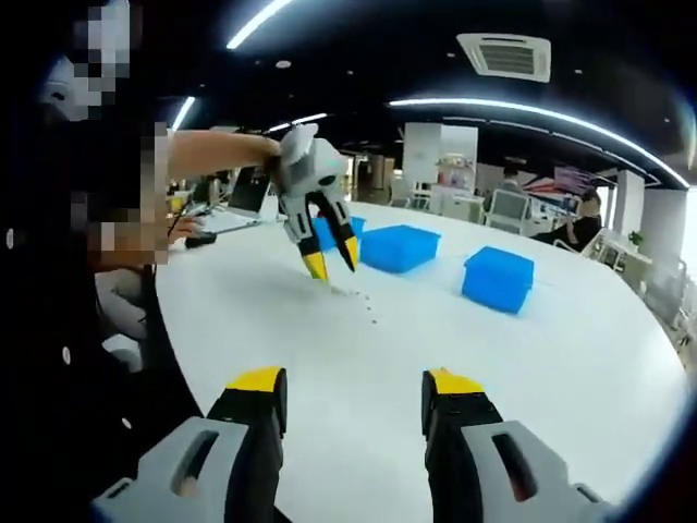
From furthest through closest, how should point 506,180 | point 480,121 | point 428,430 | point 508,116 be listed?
point 480,121
point 508,116
point 506,180
point 428,430

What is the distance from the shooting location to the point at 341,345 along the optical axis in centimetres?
23.9

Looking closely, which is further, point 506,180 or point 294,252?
point 506,180

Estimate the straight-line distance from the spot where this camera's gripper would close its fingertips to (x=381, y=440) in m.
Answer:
0.079

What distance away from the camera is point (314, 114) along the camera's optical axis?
4.019 m

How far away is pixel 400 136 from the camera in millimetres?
3975

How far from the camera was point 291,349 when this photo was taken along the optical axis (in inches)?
8.95

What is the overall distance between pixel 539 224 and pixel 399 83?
284.3 centimetres

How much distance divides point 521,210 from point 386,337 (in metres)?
2.671

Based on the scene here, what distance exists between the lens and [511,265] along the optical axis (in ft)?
1.326

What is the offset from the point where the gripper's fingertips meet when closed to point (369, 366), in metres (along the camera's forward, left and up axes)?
(0.083, -0.004, -0.047)

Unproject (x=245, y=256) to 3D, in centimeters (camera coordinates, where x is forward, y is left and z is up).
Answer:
(47.6, 24.4, 1.4)

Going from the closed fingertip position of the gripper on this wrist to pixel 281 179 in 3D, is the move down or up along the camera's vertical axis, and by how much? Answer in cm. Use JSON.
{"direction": "up", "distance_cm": 16.0}

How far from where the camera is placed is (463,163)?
11.309ft

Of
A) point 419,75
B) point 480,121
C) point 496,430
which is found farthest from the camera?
point 480,121

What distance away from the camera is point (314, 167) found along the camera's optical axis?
0.229 m

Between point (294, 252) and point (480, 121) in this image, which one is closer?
point (294, 252)

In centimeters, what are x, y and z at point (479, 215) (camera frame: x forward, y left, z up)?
(291.9, -181.3, 69.1)

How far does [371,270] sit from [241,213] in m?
0.667

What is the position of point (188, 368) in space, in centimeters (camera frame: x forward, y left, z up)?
(17.3, 17.1, -11.0)

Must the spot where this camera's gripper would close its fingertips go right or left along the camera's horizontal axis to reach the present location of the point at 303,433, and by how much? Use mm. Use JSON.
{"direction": "left", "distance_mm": 50}

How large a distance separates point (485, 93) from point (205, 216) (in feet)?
12.381

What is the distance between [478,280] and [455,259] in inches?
7.59

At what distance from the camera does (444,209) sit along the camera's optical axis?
3.063 metres

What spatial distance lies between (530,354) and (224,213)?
1.147 m

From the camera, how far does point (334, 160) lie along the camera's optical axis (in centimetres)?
24.0

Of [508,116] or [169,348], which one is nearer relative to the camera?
[169,348]
